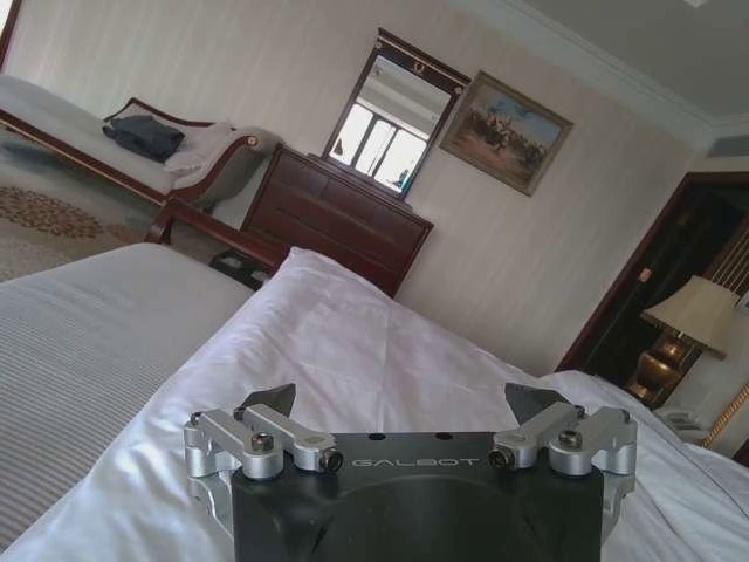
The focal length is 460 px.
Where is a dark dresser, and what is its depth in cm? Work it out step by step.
Location: (310, 204)
Opposite edges: (261, 185), (415, 255)
Apparent span = √((415 − 261)² + (255 − 185)²) = 169 px
Actual span ≈ 113.3 cm
Depth = focal length × actual span ÷ apparent span = 460 × 113.3 ÷ 169 = 308.4 cm
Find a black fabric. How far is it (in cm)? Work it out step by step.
Location: (138, 134)
Opposite edges: (112, 119), (175, 150)
Apparent span = √((175 − 112)² + (150 − 119)²) = 70 px
Actual span ≈ 42.2 cm
Depth = focal length × actual span ÷ apparent span = 460 × 42.2 ÷ 70 = 277.3 cm
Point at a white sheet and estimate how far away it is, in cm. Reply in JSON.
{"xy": [372, 368], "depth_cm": 99.8}
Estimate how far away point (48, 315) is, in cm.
91.4
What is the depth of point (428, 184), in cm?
351.7
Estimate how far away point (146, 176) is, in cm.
278.4
